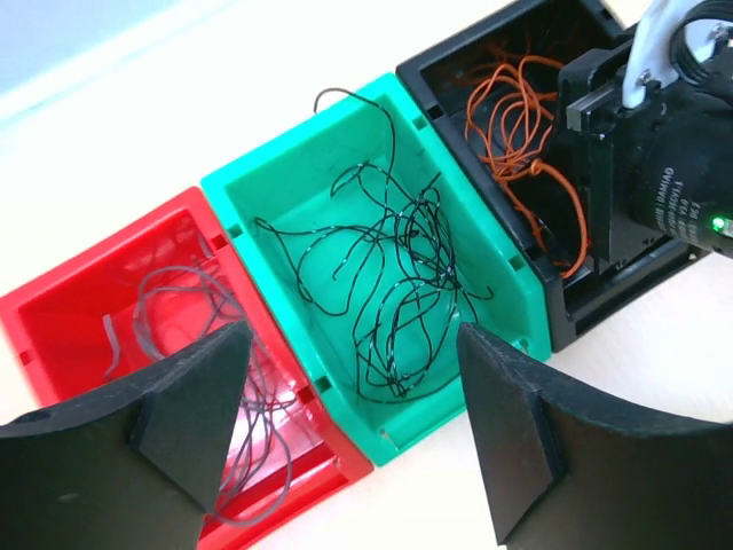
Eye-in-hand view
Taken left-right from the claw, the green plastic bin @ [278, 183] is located 0.047 m left.
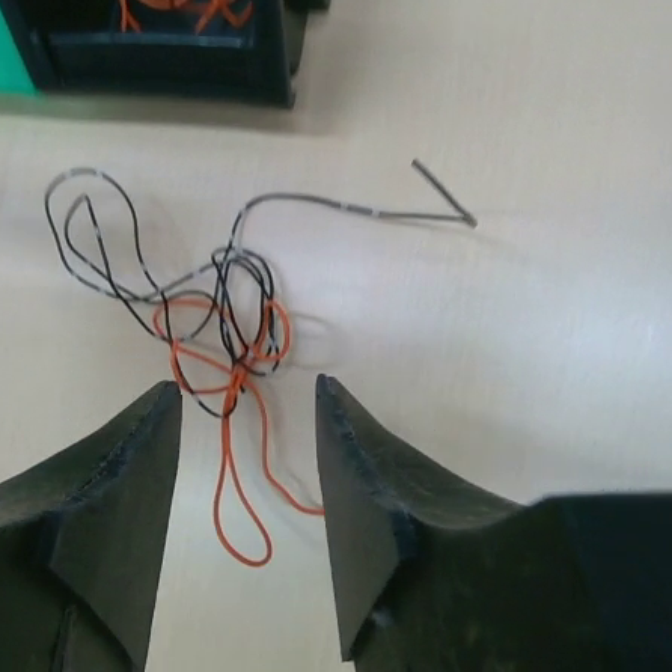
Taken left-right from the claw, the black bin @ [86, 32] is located 0.070 m left.
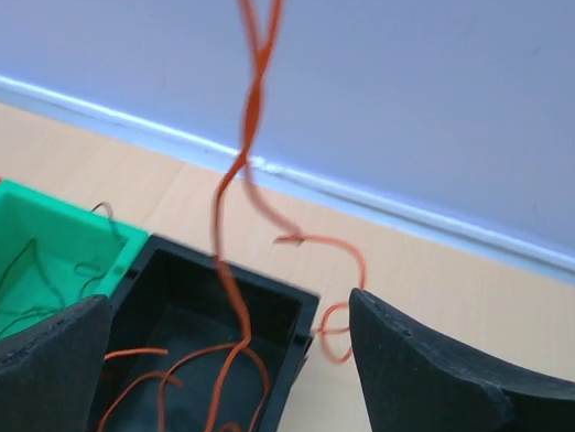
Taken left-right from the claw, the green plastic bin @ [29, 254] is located 0.168 m left.
